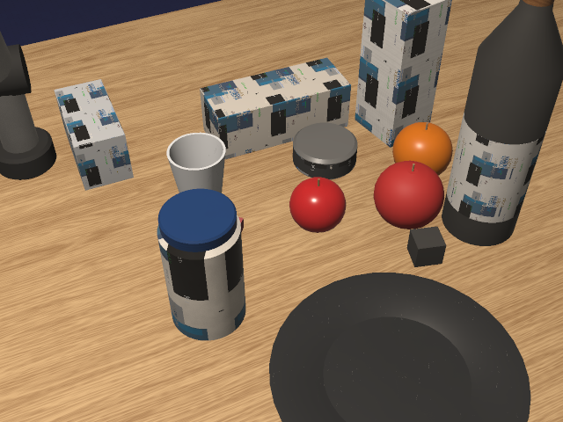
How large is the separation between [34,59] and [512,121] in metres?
0.770

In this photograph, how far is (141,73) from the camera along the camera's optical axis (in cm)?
110.7

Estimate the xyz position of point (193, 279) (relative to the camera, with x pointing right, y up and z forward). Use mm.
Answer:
(-84, -64, 672)

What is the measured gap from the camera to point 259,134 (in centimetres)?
95.2

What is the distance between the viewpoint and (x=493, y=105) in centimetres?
71.3

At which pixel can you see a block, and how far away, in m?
(426,246), 0.799 m

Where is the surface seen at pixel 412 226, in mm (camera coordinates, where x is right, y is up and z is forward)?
(153, -18, 833)

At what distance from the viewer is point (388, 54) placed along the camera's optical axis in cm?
89.4

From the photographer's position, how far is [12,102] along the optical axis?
0.865 metres

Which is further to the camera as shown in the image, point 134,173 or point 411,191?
point 134,173

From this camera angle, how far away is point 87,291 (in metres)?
0.797

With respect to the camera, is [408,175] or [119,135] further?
[119,135]

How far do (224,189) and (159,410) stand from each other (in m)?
0.319

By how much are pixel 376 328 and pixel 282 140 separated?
1.079 feet

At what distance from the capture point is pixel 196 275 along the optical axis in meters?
0.668

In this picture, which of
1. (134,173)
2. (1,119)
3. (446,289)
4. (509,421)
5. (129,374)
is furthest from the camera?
(134,173)

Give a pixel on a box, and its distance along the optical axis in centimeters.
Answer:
(94, 134), 88.2 centimeters

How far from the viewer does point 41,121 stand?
3.345 ft
